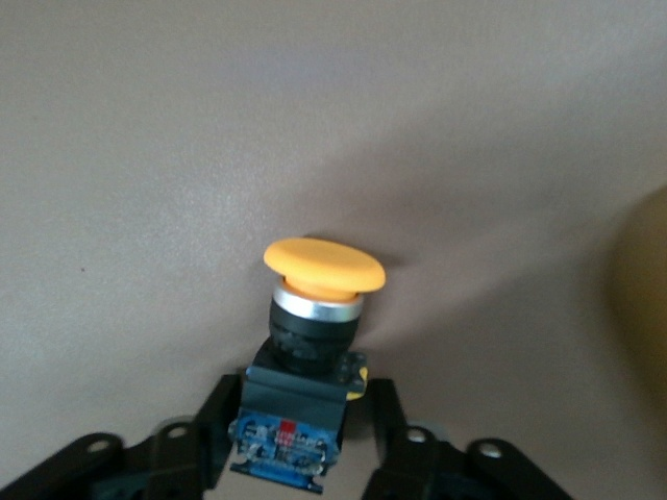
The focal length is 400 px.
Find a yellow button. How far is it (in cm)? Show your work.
Location: (323, 270)
Endpoints: (266, 263), (385, 278)
Size in pixels = sqrt((385 - 266)^2 + (278 - 263)^2) = 120 px
Actual size ≈ 3.6 cm
Depth = focal length * actual size / size in pixels = 400 * 3.6 / 120 = 12.0 cm
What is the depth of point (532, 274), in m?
0.141
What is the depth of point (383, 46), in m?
0.136
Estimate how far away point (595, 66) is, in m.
0.130
